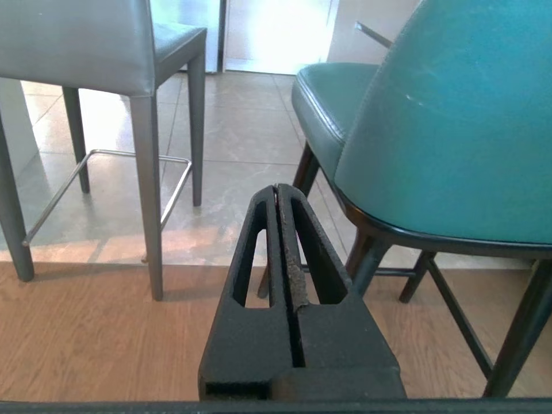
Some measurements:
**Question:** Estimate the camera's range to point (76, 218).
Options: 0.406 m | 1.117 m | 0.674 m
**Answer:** 1.117 m

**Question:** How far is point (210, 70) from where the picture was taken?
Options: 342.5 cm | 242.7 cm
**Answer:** 242.7 cm

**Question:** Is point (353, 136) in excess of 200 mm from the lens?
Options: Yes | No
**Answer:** Yes

